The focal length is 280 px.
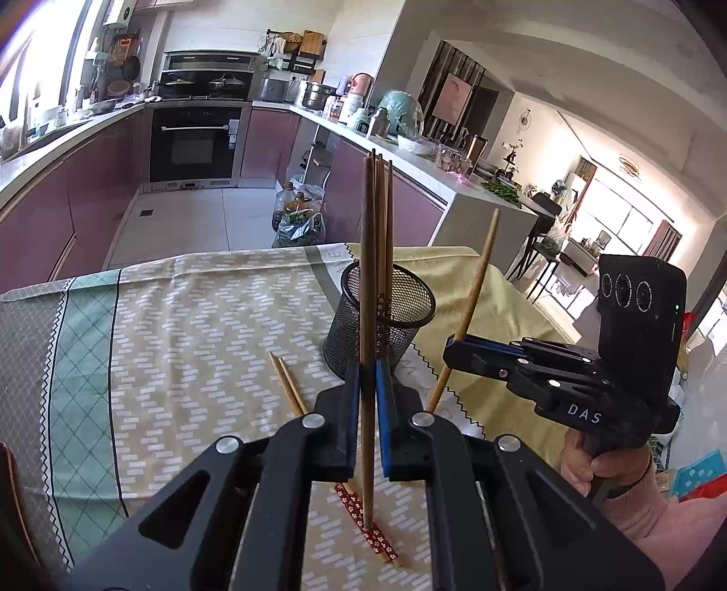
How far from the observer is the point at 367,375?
120 millimetres

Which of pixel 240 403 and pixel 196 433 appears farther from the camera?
pixel 240 403

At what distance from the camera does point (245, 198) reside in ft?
6.746

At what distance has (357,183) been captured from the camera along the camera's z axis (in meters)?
1.189

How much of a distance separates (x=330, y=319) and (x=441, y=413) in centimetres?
16.8

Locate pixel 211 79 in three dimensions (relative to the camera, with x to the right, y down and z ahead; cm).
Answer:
(-127.6, -178.5, 152.6)

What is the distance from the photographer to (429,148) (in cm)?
105.3

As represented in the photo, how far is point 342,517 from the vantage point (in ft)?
0.549

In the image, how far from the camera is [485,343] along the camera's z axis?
16.8 cm

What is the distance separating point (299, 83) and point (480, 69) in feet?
9.043

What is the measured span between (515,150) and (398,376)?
5.359m

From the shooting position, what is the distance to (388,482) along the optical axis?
201mm

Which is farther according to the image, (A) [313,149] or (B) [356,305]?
(A) [313,149]

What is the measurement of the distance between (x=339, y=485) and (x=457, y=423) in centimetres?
14.4

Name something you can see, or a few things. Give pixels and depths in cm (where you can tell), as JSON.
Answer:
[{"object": "lighter chopstick", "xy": [475, 291]}, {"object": "black mesh cup", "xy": [409, 300]}, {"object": "patterned tablecloth", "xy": [182, 318], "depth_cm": 25.8}, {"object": "brown chopstick", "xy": [368, 282], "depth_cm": 12.8}]

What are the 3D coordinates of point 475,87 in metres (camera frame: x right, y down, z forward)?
(1.616, -3.052, 3.057)

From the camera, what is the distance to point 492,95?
10.880 feet

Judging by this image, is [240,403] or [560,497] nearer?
[560,497]
